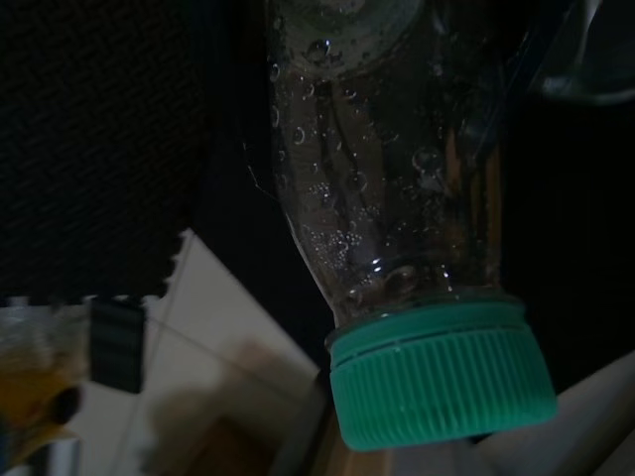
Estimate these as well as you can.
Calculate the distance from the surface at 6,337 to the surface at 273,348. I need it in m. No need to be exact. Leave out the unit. 0.57
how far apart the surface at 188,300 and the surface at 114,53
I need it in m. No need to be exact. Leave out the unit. 0.49
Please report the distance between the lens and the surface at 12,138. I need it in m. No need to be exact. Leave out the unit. 0.56
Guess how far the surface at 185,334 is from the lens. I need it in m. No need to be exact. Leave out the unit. 0.87
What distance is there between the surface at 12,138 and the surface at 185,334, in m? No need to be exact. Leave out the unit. 0.49
